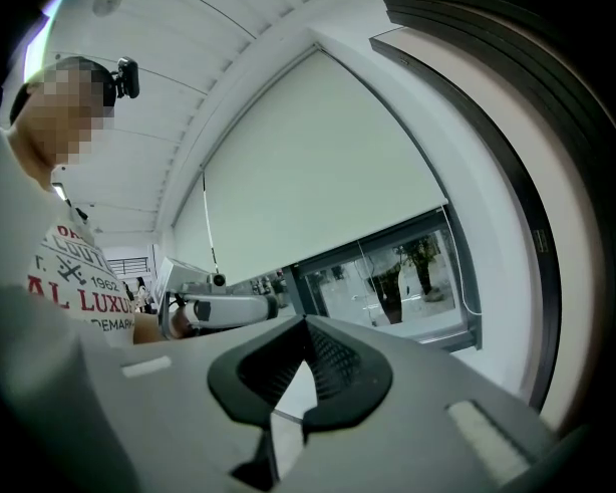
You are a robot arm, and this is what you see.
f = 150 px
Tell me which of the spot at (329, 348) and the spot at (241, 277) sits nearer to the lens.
The spot at (329, 348).

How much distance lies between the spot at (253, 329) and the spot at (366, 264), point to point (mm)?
848 mm.

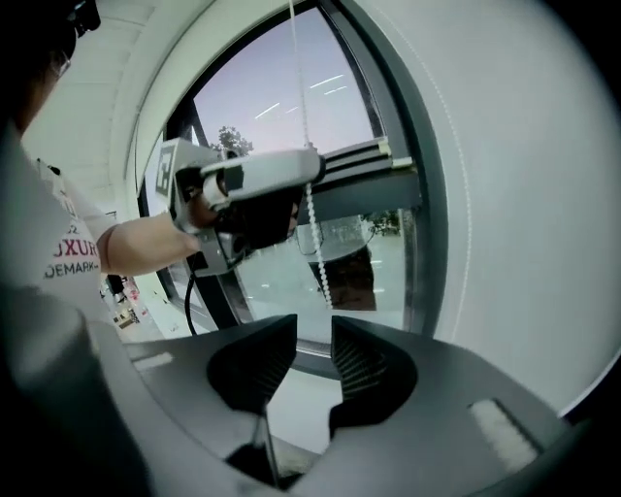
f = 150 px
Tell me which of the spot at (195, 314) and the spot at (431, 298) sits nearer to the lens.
The spot at (431, 298).

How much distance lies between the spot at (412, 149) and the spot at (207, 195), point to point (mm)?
303 mm.

